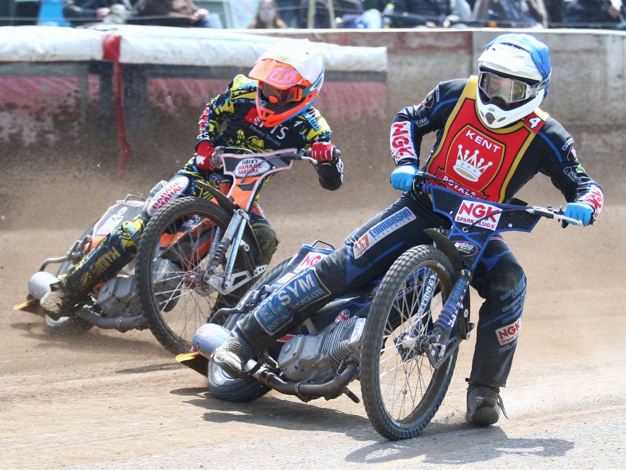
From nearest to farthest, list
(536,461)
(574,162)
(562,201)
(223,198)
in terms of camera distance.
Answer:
1. (536,461)
2. (574,162)
3. (223,198)
4. (562,201)

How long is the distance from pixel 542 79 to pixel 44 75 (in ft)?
26.7

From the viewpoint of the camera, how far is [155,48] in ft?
56.1

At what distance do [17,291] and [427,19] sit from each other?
7.77m

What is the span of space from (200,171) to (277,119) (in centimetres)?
100

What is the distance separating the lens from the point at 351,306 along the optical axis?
9585 millimetres

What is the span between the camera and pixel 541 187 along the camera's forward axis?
2102 centimetres

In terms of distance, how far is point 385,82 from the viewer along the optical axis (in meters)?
19.7

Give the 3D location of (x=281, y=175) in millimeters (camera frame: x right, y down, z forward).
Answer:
(-344, -656, 18892)

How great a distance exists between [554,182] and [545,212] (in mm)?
862

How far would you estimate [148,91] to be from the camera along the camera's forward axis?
56.8 ft

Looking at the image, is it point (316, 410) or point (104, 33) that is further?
point (104, 33)

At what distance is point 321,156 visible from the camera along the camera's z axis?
11601 mm

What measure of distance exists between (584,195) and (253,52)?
9.40m

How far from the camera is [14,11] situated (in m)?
17.3

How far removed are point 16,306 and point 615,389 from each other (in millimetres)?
5109

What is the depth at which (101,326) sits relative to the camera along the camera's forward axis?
12.5m

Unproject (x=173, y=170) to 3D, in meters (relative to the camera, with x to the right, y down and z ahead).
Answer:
(-1.46, -0.67, 17.79)

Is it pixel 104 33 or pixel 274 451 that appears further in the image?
pixel 104 33

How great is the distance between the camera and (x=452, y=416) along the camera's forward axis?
9.93 metres

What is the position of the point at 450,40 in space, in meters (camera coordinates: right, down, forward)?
(1.64, -2.32, 20.39)

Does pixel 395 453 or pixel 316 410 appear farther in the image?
pixel 316 410

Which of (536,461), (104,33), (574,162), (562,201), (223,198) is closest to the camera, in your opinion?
(536,461)
